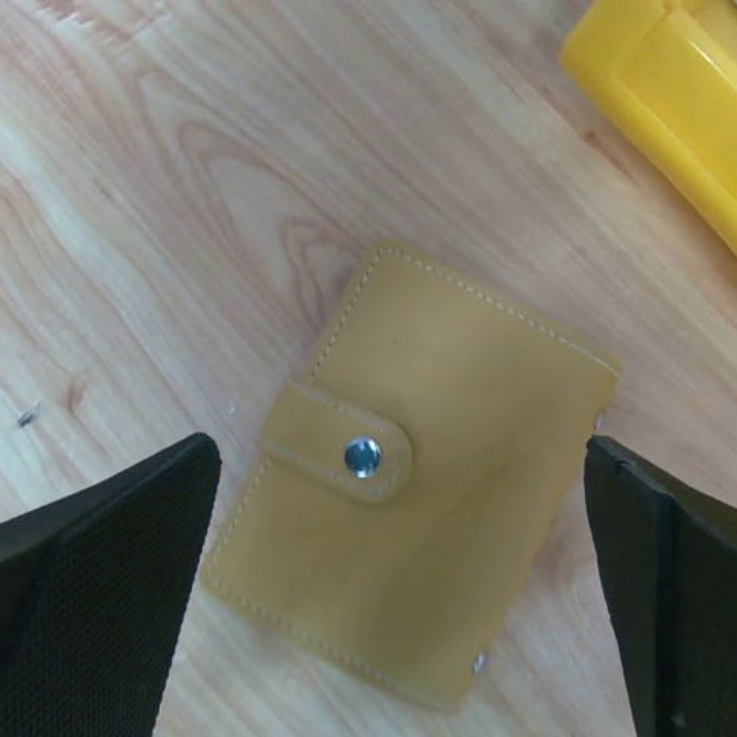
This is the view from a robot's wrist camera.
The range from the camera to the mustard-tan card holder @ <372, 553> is 6.6 inches.
